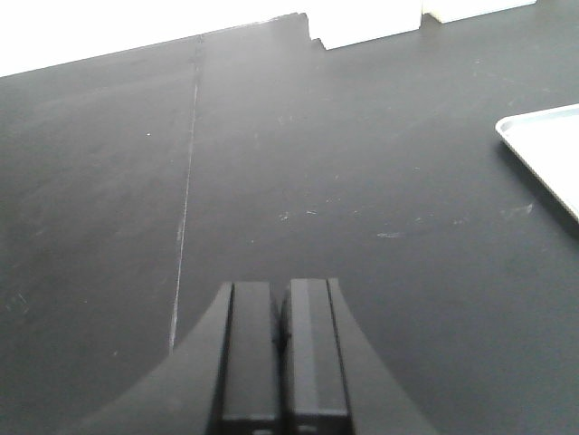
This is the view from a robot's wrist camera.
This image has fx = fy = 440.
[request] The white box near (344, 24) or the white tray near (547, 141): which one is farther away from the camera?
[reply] I'd go with the white box.
